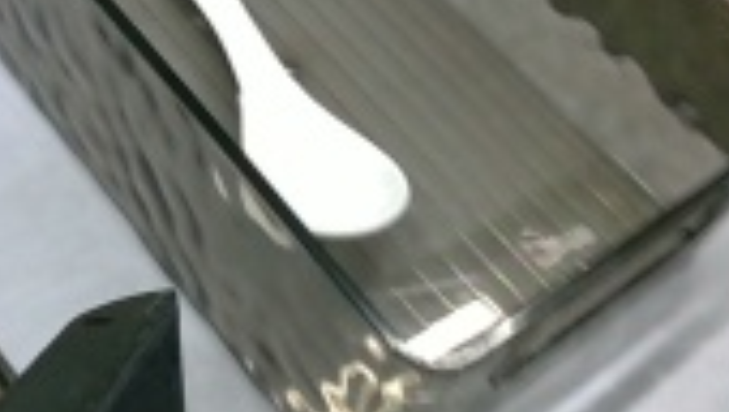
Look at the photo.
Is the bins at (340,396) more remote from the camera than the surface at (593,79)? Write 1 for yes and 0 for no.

0

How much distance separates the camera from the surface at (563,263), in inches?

11.3in.

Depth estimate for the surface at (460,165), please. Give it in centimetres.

Maybe 30.3cm.

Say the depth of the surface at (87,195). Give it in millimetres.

It's about 272mm away.

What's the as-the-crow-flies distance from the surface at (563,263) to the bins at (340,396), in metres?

Estimated: 0.109m.

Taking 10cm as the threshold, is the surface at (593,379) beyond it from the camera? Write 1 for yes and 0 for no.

1

